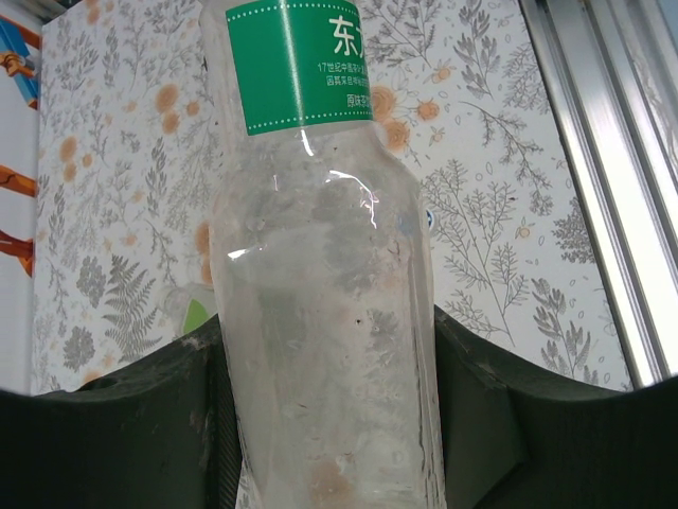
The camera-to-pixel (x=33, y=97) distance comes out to 28.3 in.
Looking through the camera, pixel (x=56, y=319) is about 22.7 in away.
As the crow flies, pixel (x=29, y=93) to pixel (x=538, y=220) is 32.8 in.
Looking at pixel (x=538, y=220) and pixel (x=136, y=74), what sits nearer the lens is pixel (x=538, y=220).
